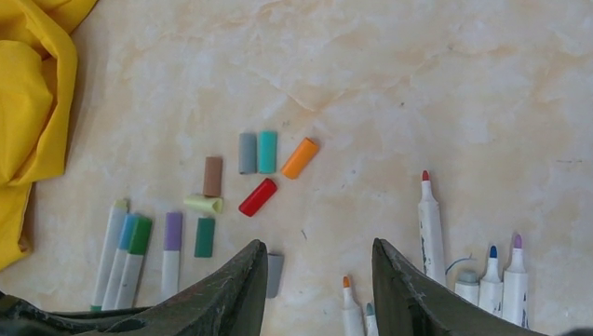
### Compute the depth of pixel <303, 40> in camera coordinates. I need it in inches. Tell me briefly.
I'd estimate 12.1 inches.

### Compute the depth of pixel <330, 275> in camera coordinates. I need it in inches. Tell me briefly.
I'd estimate 10.5 inches.

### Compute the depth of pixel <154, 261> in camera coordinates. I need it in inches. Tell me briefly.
I'd estimate 13.5 inches.

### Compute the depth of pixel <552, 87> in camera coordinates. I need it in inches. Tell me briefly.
I'd estimate 8.8 inches.

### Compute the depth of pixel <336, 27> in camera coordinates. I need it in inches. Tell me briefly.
I'd estimate 11.7 inches.

